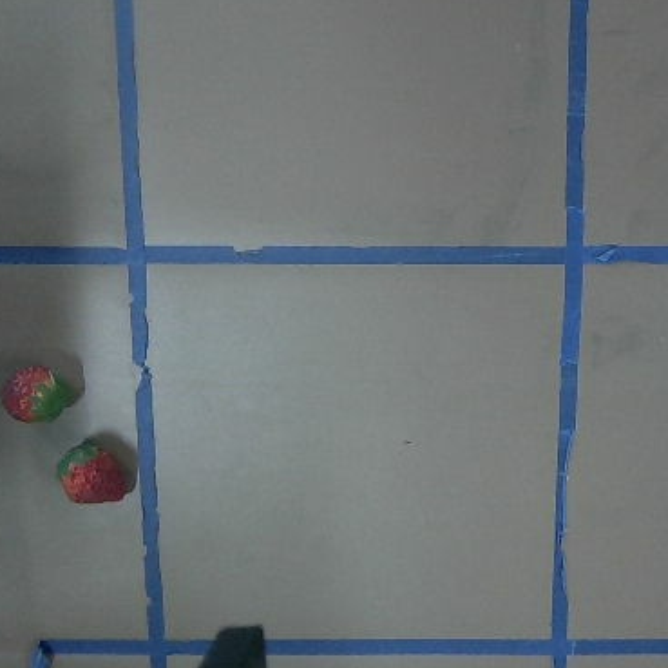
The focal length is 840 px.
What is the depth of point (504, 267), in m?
0.47
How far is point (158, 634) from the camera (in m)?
0.51
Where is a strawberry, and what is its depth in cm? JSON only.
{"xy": [35, 395], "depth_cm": 45.3}
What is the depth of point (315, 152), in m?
0.46
